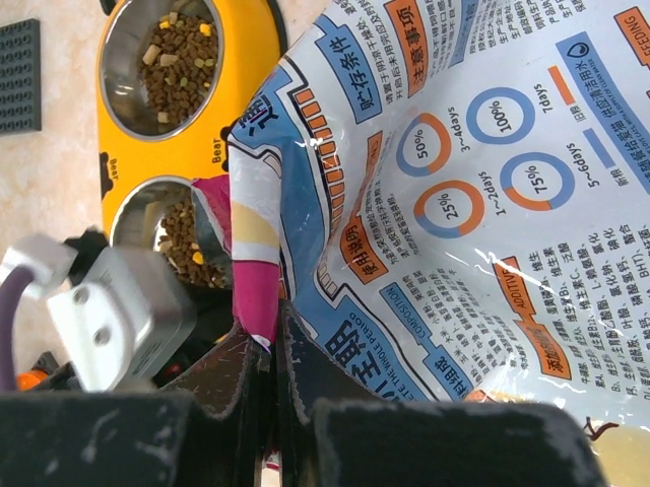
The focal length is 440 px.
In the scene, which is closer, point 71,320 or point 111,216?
point 71,320

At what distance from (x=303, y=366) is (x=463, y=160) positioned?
0.167 meters

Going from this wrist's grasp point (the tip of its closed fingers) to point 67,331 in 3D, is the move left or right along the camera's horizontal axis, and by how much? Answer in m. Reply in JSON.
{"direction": "left", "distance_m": 0.078}

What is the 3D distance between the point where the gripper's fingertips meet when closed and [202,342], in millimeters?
79

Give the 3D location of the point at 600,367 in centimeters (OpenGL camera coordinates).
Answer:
(12.3, -5.6, -20.6)

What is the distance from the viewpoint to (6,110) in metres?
0.499

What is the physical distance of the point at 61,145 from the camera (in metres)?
0.476

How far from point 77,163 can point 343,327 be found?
1.378 feet

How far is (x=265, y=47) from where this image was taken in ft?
1.186

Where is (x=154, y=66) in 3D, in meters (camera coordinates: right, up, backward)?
(-0.163, 0.169, -0.405)

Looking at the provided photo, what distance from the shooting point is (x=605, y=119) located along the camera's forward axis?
224 millimetres

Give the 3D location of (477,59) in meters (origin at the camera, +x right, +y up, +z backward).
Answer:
(0.075, 0.091, -0.224)

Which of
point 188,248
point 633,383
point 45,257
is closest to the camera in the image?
point 45,257

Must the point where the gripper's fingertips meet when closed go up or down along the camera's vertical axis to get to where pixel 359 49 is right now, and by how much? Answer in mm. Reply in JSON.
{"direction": "up", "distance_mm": 88}

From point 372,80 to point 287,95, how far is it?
0.035m

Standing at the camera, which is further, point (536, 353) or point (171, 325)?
point (536, 353)

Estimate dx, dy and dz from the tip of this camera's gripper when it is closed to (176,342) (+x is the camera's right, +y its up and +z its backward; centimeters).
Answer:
(-4.0, -1.7, -2.0)

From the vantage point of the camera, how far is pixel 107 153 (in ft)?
1.291

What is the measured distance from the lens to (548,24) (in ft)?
0.749

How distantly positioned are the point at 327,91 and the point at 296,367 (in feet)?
0.315

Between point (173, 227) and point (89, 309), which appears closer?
point (89, 309)

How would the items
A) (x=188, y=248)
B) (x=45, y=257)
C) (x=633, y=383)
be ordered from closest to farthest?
(x=45, y=257) < (x=633, y=383) < (x=188, y=248)

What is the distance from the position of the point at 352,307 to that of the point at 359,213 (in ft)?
0.145

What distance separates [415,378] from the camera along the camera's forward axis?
0.197 metres

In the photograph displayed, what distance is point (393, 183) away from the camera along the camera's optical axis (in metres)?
0.217

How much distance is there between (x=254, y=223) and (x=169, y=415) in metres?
0.093

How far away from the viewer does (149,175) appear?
1.232 ft
